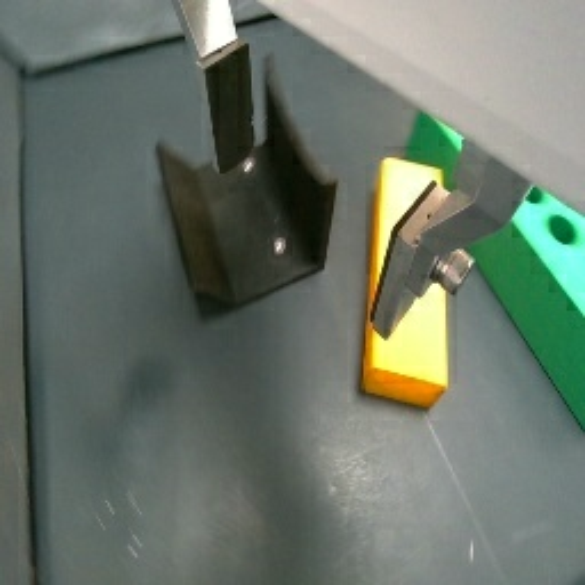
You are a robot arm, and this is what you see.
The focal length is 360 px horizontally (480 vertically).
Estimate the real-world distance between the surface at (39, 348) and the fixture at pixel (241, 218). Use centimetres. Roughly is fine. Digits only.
17
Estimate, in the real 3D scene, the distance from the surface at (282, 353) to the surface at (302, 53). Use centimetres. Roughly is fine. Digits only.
29
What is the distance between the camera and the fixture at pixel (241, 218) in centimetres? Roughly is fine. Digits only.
31
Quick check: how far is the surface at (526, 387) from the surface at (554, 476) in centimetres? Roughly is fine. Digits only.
5
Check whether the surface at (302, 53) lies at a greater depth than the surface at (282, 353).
Yep
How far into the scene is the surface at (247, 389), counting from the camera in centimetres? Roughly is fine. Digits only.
25
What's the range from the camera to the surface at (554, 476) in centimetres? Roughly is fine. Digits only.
23
